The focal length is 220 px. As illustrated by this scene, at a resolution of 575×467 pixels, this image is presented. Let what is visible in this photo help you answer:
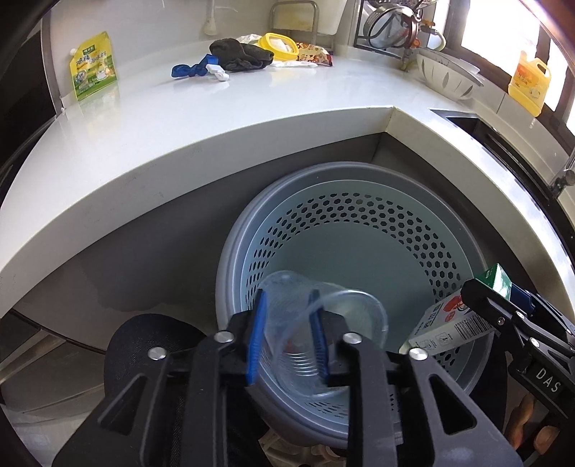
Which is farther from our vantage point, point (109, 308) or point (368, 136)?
point (368, 136)

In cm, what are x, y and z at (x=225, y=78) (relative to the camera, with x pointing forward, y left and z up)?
(19.7, 7.3, 18.8)

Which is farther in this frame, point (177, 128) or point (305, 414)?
point (177, 128)

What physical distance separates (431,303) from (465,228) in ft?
0.37

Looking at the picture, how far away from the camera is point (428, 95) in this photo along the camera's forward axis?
0.31 m

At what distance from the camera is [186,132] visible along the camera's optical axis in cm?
12.4

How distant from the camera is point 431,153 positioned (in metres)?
0.19

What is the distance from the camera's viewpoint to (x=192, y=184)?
0.14 m

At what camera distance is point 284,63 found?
26.8cm

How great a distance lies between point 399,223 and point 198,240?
0.783 ft

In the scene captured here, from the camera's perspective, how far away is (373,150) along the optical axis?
264mm

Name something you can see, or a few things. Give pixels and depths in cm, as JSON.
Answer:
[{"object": "perforated bin", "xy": [359, 215], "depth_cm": 27.6}]

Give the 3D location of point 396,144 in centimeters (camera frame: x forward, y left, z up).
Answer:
(23.3, -13.6, 12.1)

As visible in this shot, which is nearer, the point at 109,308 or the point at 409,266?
the point at 109,308

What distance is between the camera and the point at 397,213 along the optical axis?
252mm

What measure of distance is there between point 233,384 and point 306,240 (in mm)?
238

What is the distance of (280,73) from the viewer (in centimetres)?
23.1

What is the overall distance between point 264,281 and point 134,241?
15.0 cm
